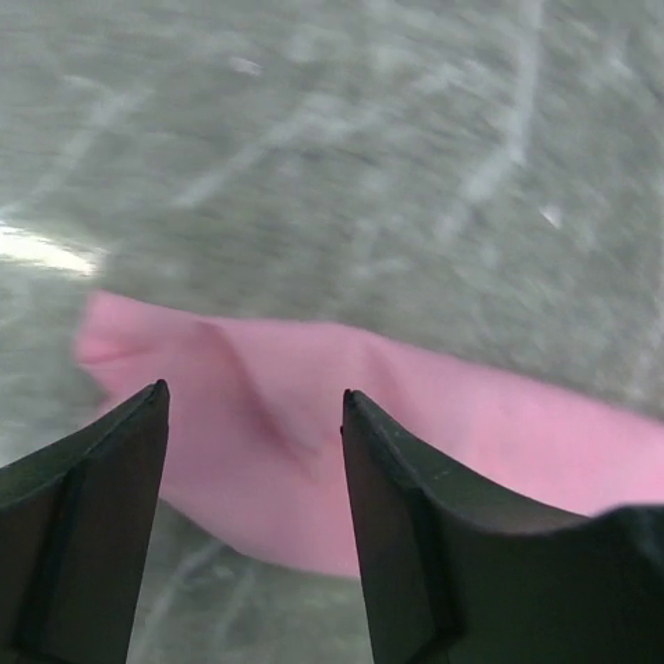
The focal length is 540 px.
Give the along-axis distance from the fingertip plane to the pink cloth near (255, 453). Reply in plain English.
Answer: About 2 cm.
